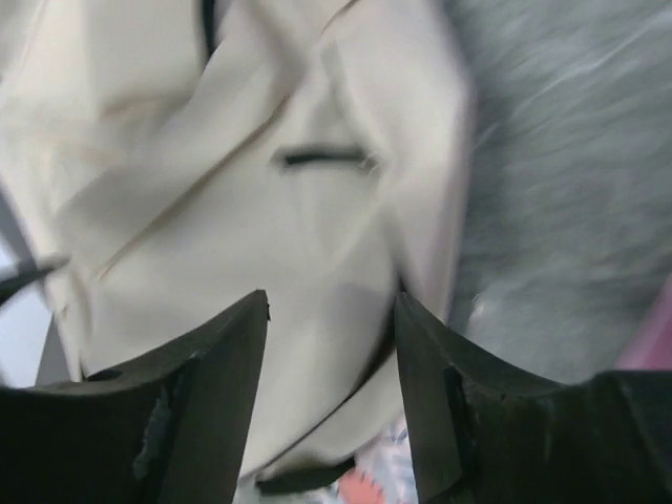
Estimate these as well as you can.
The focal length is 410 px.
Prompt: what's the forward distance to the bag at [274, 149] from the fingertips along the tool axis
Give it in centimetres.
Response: About 9.9 cm

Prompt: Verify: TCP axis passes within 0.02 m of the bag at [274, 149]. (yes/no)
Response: No

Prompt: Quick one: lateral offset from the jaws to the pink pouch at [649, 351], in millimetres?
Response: 123 mm to the right

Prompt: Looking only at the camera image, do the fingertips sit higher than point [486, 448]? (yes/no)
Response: Yes

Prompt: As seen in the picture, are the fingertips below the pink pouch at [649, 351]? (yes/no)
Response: No

